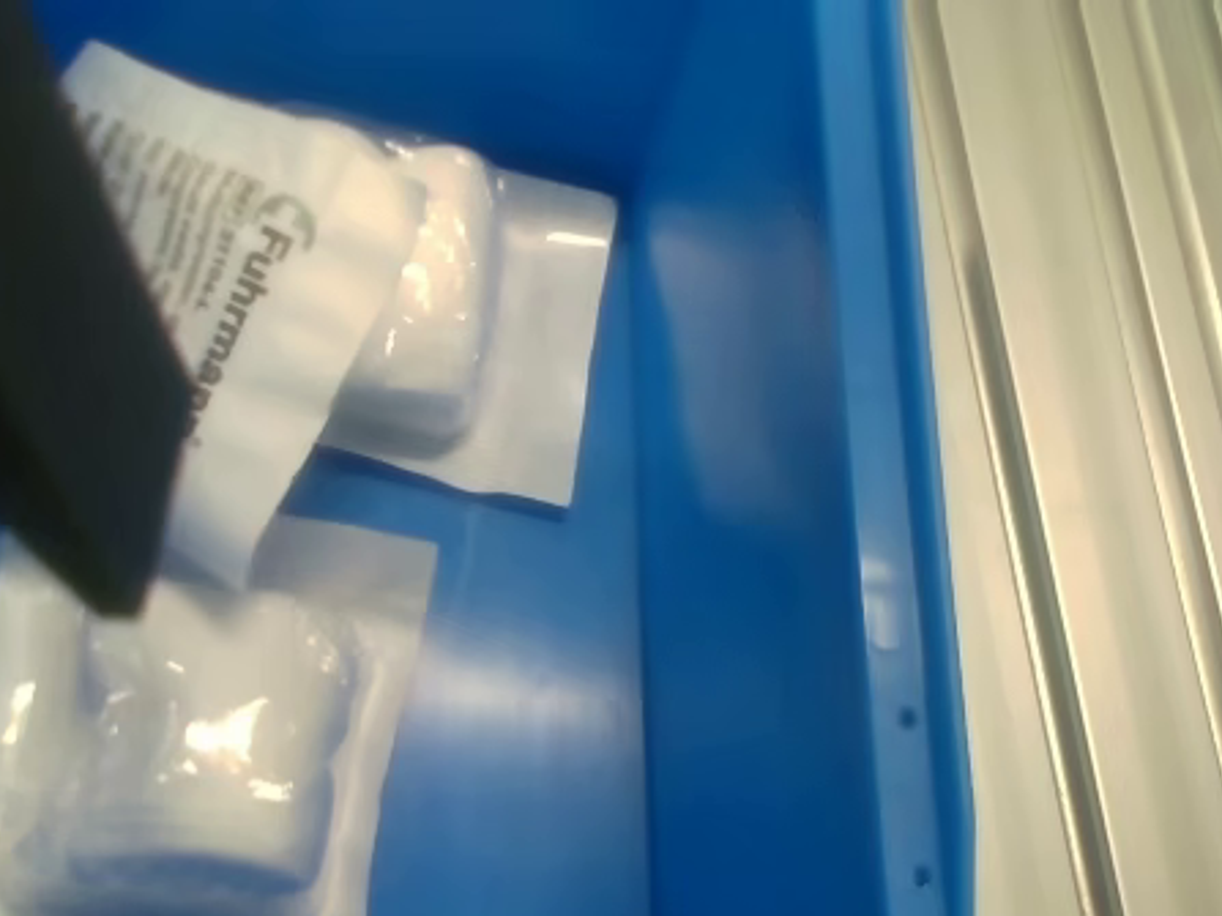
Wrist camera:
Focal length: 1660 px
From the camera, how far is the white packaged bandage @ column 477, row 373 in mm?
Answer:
Around 320 mm.
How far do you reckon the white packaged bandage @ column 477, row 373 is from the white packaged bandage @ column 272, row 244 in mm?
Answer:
Around 61 mm.
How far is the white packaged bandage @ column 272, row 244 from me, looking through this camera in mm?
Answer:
Around 264 mm.
